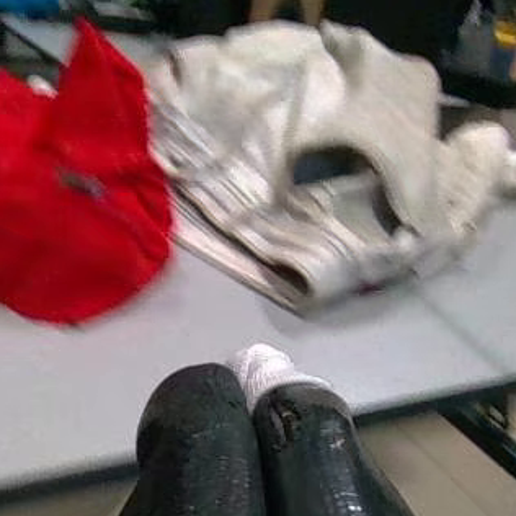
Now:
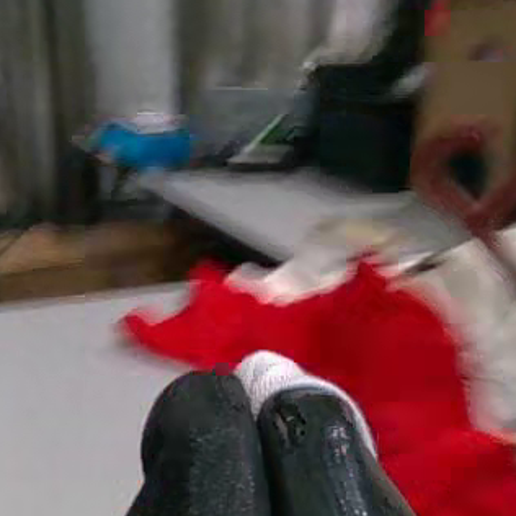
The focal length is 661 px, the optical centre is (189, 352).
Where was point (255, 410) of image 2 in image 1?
on the gripper
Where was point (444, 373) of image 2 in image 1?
[134, 121]
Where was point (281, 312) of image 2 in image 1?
[47, 95]
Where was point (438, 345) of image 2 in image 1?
[133, 100]
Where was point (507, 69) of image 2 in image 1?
out of view
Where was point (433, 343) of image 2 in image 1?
[129, 98]
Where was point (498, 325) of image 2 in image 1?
[199, 101]
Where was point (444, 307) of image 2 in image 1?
[161, 84]
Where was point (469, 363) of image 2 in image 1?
[162, 121]
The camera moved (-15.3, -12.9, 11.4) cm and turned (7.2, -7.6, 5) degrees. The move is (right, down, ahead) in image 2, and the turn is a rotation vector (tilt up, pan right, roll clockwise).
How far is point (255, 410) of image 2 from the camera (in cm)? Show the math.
Match in image 1: it moves with the camera, so can't triangulate
Depth ≈ 8.6 cm
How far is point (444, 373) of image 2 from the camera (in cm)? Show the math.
Match in image 1: (134, 121)
Lens distortion: small
Corrected for the turn = (134, 121) rotated by (-7.2, 7.6, -5) degrees = (207, 213)
Shift in x = 207 − 444 = -237 px
Pixels from centre = 207 − 189 = 18 px
Depth = (focal length × move right − pixels from centre × move ahead) / shift = (661 × (-15.3) − 18 × 11.4) / (-237) = (-10113.3 − 205.2) / (-237) = -10318.5 / (-237) = 43.5 cm
